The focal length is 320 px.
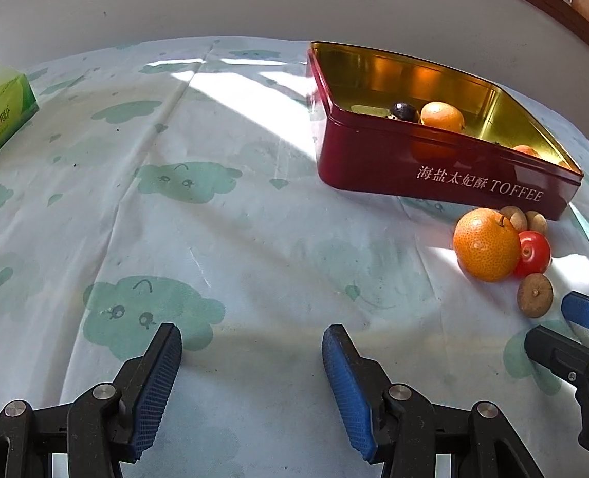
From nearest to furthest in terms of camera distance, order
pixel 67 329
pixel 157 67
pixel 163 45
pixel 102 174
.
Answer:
pixel 67 329, pixel 102 174, pixel 157 67, pixel 163 45

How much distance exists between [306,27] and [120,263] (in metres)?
0.58

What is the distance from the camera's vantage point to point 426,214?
7.30 inches

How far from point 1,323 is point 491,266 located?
256 millimetres

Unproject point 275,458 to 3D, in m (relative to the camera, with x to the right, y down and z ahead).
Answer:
(-0.004, 0.079, 0.093)

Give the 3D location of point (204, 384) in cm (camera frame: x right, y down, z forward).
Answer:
(-3.3, 5.6, 10.9)

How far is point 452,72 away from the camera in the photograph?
0.946 ft

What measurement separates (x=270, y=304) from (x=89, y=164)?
17.1 cm

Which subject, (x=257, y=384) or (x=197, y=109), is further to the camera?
(x=197, y=109)

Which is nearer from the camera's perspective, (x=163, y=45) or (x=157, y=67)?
(x=157, y=67)

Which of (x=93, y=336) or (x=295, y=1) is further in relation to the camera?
(x=295, y=1)

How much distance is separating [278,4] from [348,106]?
15.20 inches

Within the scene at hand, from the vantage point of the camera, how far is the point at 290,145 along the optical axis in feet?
0.73

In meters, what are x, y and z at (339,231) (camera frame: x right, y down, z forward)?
(0.025, -0.004, 0.170)

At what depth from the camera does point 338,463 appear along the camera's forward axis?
0.09 meters

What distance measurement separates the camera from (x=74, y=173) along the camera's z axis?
0.18 m

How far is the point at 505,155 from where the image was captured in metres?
0.17

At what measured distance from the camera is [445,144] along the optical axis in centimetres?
16.7

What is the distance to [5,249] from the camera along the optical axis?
0.13 metres

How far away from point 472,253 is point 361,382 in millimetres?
104

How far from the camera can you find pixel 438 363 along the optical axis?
0.408 ft

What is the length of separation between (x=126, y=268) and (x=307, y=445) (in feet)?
0.38

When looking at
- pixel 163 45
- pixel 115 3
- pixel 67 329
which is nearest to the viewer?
pixel 67 329
